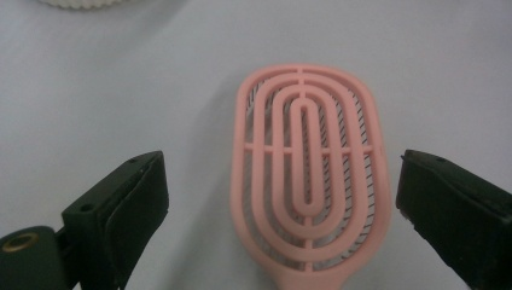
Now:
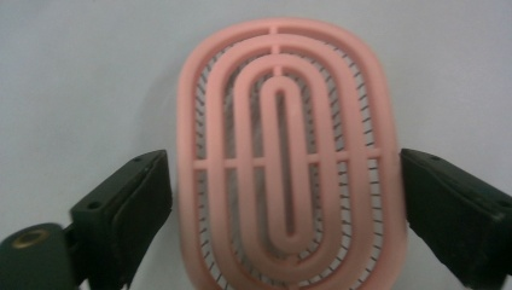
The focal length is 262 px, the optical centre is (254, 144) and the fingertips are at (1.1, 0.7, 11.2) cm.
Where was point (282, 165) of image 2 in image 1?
[303, 153]
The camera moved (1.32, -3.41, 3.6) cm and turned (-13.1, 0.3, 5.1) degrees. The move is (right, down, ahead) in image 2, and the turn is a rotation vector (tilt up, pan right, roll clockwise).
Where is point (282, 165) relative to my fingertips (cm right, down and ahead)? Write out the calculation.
Same point in image 1: (303, 153)
Lens distortion: small
Corrected for the turn = (303, 153) rotated by (13.1, -0.3, -5.1) degrees = (300, 88)
Shift in y = 88 - 165 = -77 px
Pixels from centre = 88 - 144 = -56 px
Depth = (focal length * move down - pixels from centre * move ahead) / shift = (262 * (-3.41) - (-56) * 3.6) / (-77) = (-893.42 - (-201.6)) / (-77) = -691.82 / (-77) = 9.0 cm
Right of the camera = (x - centre x) * depth / focal length = (282 - 254) * 9.0 / 262 = 1.0 cm
Down from the camera = (y - centre y) * depth / focal length = (165 - 144) * 9.0 / 262 = 0.7 cm
Offset = (right, down, depth) - fingertips = (1.0, 0.7, 9.0) - (1.1, 0.7, 11.2) = (-0.1, 0.0, -2.2) cm
Between the fingers? yes
